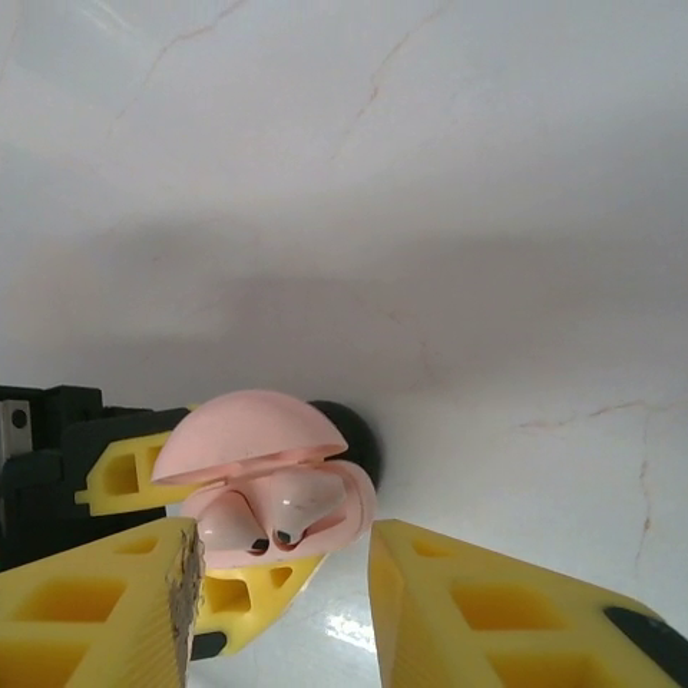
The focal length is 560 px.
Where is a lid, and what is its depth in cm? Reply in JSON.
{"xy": [255, 430], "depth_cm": 12.1}
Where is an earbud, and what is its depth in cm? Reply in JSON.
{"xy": [306, 495], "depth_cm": 11.5}
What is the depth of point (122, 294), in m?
0.327
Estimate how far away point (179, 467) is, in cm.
12.4
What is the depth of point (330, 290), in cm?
23.9
